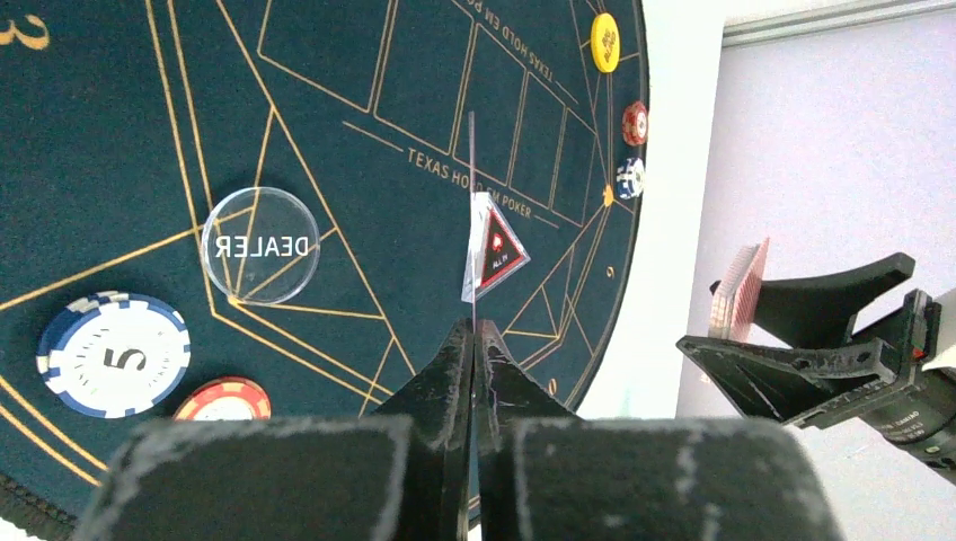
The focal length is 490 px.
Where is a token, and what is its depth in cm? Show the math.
Location: (230, 399)
Opposite edges: (189, 398), (267, 398)
Apparent size = 267 − 189 = 78 px
Real size ≈ 3.1 cm
Depth = focal length × real size ÷ apparent size = 490 × 3.1 ÷ 78 = 19.5 cm
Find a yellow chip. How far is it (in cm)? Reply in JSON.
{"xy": [605, 36], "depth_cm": 43.9}
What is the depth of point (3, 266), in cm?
14.5
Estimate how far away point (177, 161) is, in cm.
17.9
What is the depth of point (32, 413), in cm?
15.4
